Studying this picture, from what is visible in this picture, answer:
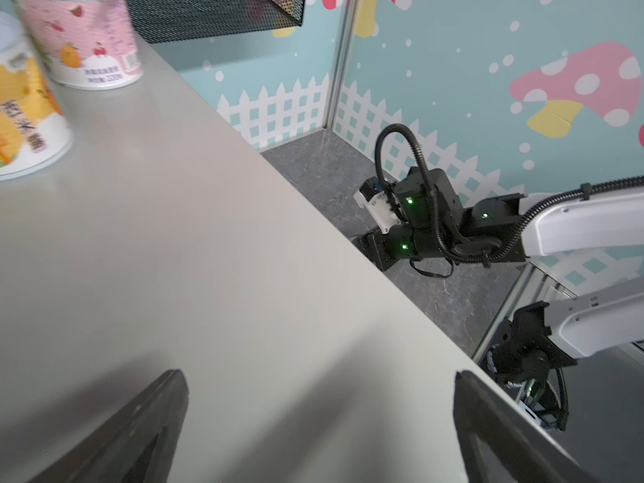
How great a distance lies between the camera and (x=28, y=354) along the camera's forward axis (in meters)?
0.109

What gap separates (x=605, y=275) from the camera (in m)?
0.608

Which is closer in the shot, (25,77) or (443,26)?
(25,77)

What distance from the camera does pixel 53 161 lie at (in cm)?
17.0

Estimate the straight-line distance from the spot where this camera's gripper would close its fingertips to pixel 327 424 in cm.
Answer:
2.9

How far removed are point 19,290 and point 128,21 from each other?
223 millimetres

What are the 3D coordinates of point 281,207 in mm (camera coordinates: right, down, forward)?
(-27, -22, 182)

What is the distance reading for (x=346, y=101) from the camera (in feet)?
2.920

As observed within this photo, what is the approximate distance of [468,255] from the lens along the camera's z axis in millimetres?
369

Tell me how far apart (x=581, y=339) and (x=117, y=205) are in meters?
0.538

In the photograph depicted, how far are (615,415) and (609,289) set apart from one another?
0.309 meters

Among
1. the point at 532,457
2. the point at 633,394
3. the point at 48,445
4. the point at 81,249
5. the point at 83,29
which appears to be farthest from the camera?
the point at 633,394

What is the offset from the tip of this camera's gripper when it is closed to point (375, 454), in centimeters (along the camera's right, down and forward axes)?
(2.4, 3.1, 1.5)

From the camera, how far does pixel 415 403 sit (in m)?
0.125

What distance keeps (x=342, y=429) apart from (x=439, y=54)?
0.766m

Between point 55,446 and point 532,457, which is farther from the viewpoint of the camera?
point 55,446

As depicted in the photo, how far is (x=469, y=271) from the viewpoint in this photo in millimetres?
654

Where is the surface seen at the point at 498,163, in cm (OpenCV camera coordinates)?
(42.5, -17.7, 65.2)

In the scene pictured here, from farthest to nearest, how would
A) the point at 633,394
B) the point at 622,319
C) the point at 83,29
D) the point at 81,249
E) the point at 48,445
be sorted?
the point at 633,394 > the point at 622,319 > the point at 83,29 > the point at 81,249 > the point at 48,445

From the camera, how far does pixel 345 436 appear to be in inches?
4.42

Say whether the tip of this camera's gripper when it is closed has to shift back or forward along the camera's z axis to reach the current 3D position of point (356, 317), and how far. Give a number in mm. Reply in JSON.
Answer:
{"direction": "forward", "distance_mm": 49}

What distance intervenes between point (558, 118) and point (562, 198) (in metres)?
0.372

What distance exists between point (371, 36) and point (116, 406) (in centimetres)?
89.1

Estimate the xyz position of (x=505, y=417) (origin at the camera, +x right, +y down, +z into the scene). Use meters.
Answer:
(0.048, 0.043, 0.073)

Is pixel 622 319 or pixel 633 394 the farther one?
pixel 633 394

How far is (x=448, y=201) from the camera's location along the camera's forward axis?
36.0 centimetres

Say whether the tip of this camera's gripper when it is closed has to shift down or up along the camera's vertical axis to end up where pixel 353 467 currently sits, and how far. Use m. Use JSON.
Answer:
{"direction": "down", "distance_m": 0.033}
